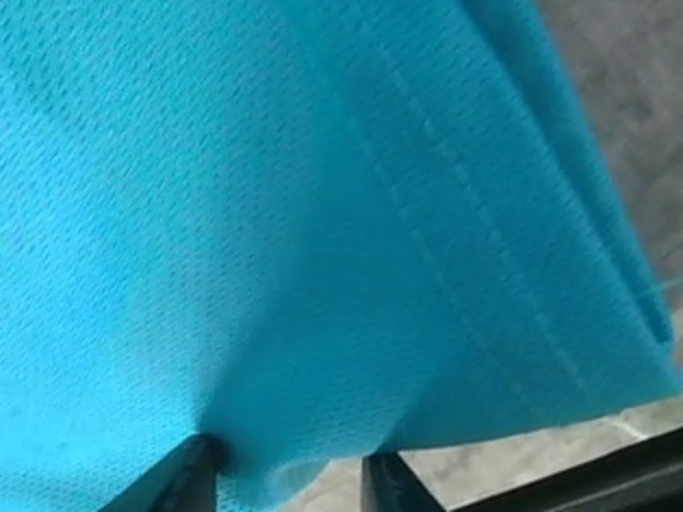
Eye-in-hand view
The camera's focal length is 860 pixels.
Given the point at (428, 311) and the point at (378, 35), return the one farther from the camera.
the point at (428, 311)
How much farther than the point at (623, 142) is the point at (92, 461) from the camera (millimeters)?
45 mm
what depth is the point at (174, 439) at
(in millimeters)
146 mm
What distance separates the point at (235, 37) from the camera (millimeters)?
98 mm
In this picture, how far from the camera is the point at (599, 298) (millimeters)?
113 mm
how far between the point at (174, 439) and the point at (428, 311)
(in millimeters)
55 mm
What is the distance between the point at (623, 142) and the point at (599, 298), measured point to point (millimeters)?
20 mm
